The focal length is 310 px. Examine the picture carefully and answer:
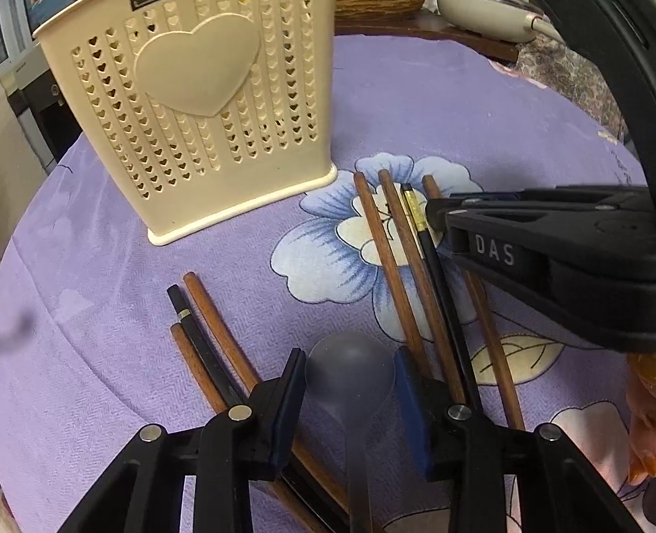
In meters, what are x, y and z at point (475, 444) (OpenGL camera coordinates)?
(0.035, -0.043, -0.059)

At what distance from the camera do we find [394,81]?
0.293 m

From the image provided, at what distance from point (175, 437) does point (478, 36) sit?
841 millimetres

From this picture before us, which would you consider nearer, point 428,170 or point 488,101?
point 428,170

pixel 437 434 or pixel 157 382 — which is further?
pixel 157 382

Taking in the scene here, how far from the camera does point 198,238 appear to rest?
6.93 inches

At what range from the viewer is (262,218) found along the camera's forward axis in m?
0.181

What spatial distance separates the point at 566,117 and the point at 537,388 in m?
0.351

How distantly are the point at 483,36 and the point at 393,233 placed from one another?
72.2 centimetres

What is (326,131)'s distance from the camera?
0.548ft

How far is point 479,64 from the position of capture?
325 mm

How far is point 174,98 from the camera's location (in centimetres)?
11.3

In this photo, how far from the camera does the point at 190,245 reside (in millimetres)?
173

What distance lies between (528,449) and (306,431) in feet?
0.277

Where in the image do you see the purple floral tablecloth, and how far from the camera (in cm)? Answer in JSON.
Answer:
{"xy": [102, 250], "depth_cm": 17.8}

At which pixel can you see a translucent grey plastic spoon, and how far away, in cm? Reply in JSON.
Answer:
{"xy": [352, 379], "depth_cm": 10.9}

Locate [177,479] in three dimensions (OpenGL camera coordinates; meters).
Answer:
(-0.042, -0.056, -0.060)

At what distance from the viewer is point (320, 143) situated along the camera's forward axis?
0.561 ft
